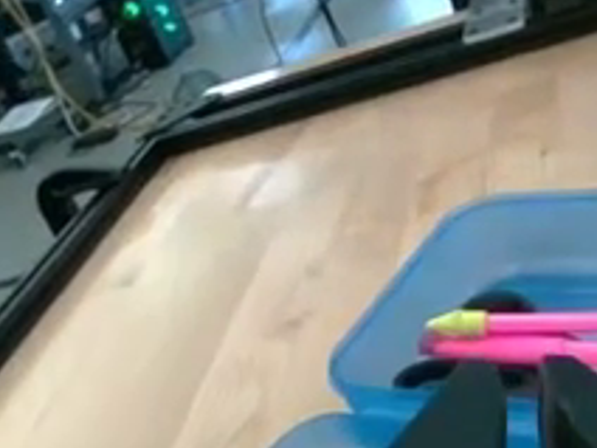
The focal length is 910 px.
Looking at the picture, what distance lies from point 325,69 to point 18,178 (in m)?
3.479

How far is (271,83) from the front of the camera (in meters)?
0.815

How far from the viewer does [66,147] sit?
4121 millimetres

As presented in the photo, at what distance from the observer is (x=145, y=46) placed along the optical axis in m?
4.684

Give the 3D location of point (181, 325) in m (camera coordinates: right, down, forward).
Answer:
(-0.064, 0.057, 0.530)

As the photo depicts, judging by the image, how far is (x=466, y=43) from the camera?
71.0 cm

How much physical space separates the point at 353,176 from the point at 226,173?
14.0 centimetres

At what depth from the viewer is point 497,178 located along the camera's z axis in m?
0.529

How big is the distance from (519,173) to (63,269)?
1.071 ft

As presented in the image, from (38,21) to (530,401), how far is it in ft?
14.370

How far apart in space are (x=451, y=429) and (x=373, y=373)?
28.9 cm

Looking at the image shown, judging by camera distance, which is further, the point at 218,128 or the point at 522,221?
the point at 218,128

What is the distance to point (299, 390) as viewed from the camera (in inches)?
16.70

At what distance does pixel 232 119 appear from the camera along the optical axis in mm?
790

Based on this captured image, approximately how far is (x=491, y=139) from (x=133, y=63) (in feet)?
14.174

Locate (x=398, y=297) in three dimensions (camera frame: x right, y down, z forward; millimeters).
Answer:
(44, 32, 395)

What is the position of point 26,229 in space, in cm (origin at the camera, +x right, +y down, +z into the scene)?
(-96.1, 2.1, 344.2)

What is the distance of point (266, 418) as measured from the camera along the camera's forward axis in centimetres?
41.6

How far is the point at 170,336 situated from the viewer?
52.2cm
